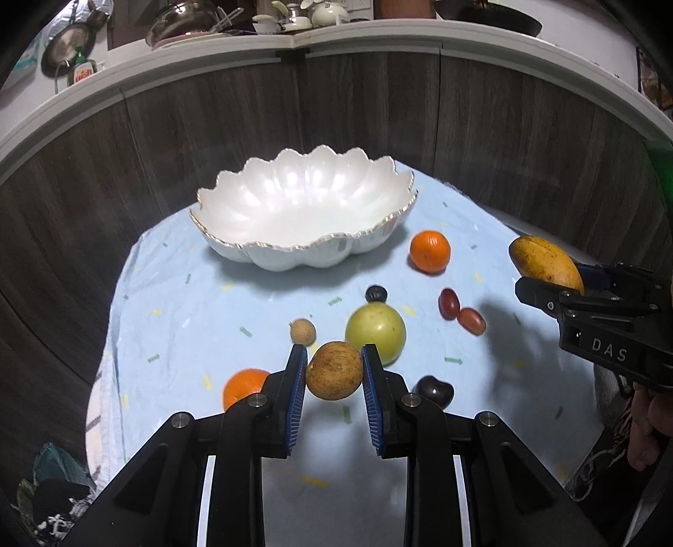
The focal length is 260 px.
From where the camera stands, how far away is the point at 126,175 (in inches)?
13.07

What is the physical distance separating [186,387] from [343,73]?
0.653 m

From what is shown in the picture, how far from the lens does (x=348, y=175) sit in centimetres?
38.9

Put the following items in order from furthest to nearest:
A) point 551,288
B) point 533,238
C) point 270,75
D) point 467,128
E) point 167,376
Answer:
1. point 270,75
2. point 467,128
3. point 167,376
4. point 533,238
5. point 551,288

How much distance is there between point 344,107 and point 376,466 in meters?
0.662

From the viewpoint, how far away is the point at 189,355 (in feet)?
0.676

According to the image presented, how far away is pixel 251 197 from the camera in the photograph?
0.370 metres

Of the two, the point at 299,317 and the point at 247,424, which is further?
the point at 299,317

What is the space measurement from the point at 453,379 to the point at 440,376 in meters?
0.011

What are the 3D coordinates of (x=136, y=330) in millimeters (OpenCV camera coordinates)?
(-218, 49, 223)

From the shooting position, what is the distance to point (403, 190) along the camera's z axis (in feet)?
0.998

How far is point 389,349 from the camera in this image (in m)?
0.177

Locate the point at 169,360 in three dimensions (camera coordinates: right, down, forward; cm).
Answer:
(-15.4, 7.0, 20.1)

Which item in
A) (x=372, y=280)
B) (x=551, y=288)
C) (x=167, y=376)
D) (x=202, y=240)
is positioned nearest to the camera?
(x=551, y=288)

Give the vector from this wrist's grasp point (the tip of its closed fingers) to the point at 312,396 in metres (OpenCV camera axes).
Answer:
(-0.015, 0.049, 0.051)

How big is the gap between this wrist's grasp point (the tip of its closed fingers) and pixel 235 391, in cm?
7.4

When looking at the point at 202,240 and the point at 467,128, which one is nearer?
the point at 202,240

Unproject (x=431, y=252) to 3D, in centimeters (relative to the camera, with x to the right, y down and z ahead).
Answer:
(9.9, -3.3, 24.6)

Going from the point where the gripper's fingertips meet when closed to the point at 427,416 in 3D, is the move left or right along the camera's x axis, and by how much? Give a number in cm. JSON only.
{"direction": "right", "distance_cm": 2.8}

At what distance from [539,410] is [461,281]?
15.8cm

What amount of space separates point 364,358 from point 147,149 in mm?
519

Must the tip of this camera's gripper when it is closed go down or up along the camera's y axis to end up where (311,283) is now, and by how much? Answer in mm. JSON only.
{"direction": "up", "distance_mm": 37}

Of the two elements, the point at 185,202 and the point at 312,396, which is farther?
the point at 185,202

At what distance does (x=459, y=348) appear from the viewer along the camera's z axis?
7.83 inches

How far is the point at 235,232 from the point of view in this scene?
0.322 metres

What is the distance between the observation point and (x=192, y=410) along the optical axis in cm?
16.9

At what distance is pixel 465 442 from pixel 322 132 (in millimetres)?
709
